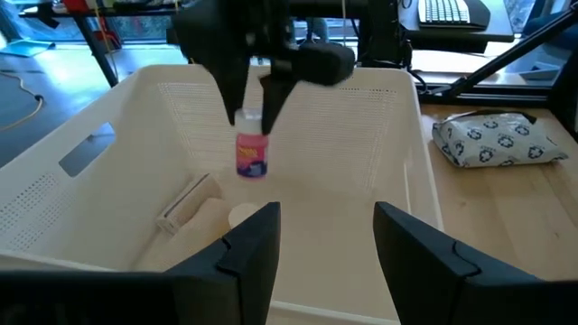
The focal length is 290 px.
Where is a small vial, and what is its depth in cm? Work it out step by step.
Position in the image: (251, 140)
Opposite edges: (250, 110), (252, 177)
Size in the image = sqrt((252 - 250)^2 + (177 - 110)^2) = 67 px
True size: about 8.0 cm
Depth = focal length * true size / size in the image = 290 * 8.0 / 67 = 34.6 cm
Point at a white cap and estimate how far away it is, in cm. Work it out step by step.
Position in the image: (247, 116)
Opposite edges: (235, 121), (260, 121)
Size in the image = 260 - 235 = 25 px
True size: about 2.7 cm
Depth = focal length * true size / size in the image = 290 * 2.7 / 25 = 31.3 cm
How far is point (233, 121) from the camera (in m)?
0.32
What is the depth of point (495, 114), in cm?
57.9
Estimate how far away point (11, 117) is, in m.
2.41
